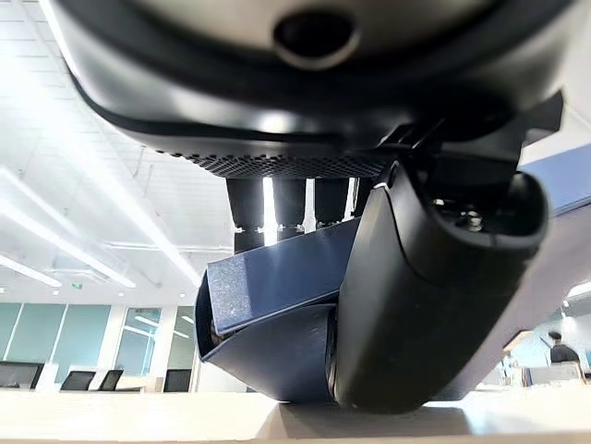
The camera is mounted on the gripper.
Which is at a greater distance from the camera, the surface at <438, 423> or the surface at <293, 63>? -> surface at <438, 423>
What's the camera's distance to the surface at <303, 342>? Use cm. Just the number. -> 10.4
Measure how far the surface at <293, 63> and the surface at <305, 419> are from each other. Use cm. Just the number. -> 13.2
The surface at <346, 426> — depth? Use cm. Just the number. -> 10.6
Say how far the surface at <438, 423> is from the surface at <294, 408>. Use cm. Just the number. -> 6.9
